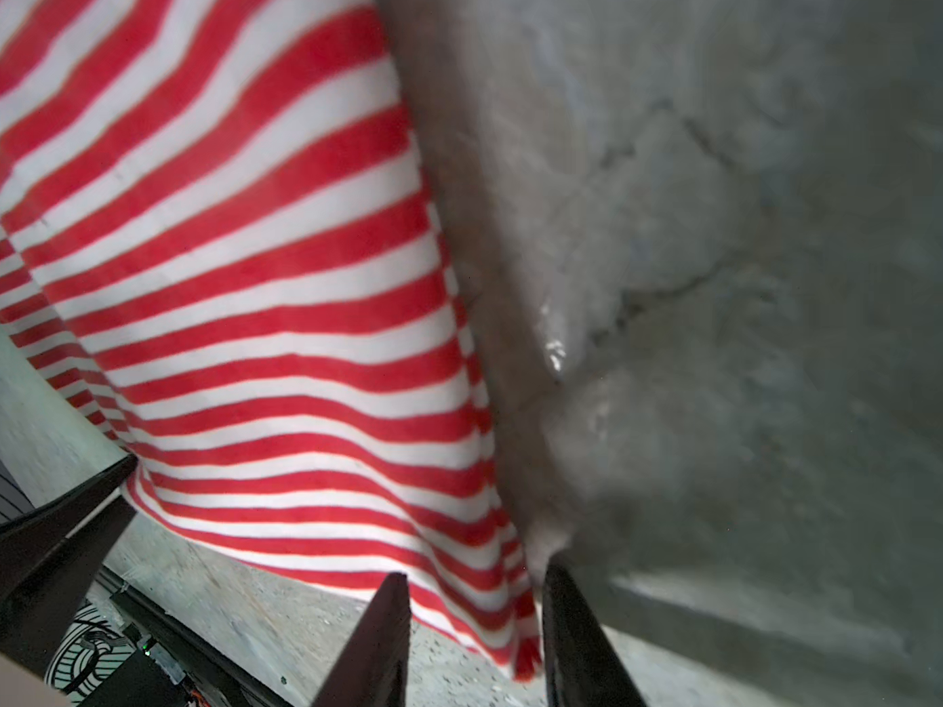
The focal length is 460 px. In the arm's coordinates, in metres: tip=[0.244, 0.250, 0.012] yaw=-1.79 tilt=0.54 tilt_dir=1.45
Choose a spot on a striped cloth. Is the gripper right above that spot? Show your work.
Striped cloth: at (124, 112)
Going straight down, the gripper lands at: (465, 599)
Gap right in the image ≈ -0.062 m
Gap up in the image ≈ 0.084 m
Image right, in the arm's axes = (cos(yaw), sin(yaw)) = (cos(-1.79), sin(-1.79)) = (-0.217, -0.976)
Image up, in the arm's axes = (-sin(yaw), cos(yaw)) = (0.976, -0.217)
Move = gap right × image right + gap up × image up = -0.062 × (-0.217, -0.976) + 0.084 × (0.976, -0.217) = (0.095, 0.042) m
Goal = tip + move = (0.244, 0.250) + (0.095, 0.042) = (0.339, 0.292) m
Distance to move = √(0.095² + 0.042²) = 0.104 m
Lined up (within 0.02 m)? 0.104 ≥ 0.02, so no
